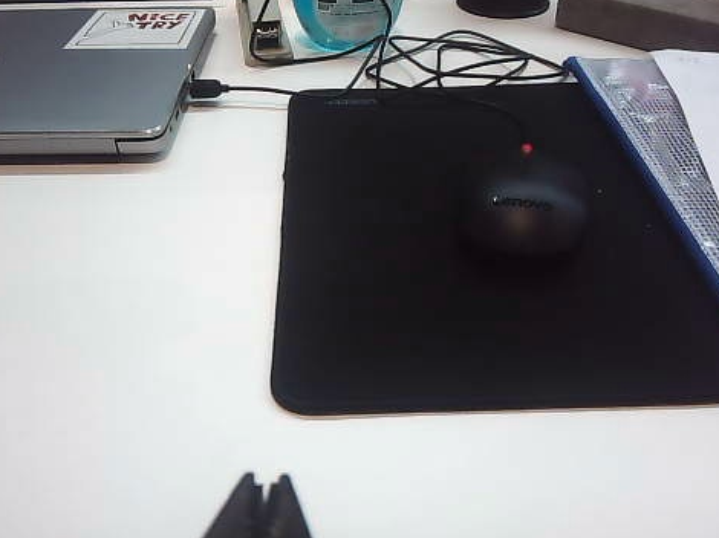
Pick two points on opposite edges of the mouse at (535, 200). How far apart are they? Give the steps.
True size ≈ 5.8 cm
Edge pixels: (461, 200), (588, 200)
Size in the image = 588 - 461 = 127 px
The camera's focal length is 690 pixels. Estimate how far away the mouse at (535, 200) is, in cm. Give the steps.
Depth = focal length × true size / size in the image = 690 × 5.8 / 127 = 31.5 cm
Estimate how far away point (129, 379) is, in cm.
27.7
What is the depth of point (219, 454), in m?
0.25
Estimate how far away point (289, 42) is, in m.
0.54
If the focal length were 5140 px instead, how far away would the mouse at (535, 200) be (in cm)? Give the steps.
Depth = focal length × true size / size in the image = 5140 × 5.8 / 127 = 234.7 cm
